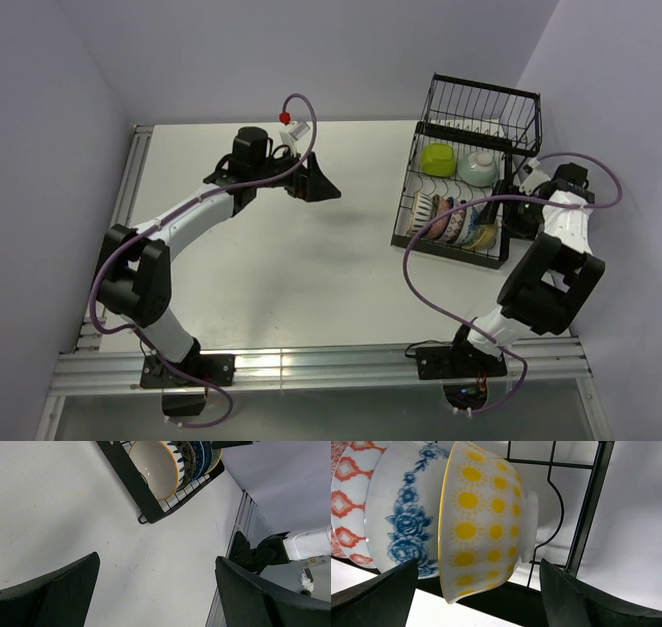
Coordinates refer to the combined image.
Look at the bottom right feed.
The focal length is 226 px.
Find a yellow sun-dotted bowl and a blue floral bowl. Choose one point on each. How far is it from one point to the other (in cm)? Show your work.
Yellow sun-dotted bowl: pixel (481, 522), depth: about 12.5 cm
Blue floral bowl: pixel (404, 522), depth: about 13.0 cm
Offset in the image plane: about 4.4 cm
Depth offset = 13.0 - 12.5 = 0.5 cm
Distance = sqrt(offset in the image plane^2 + depth offset^2) = sqrt(4.4^2 + 0.5^2) = 4.4 cm
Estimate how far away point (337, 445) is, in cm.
16.7
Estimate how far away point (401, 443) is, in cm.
14.2
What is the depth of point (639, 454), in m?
0.167
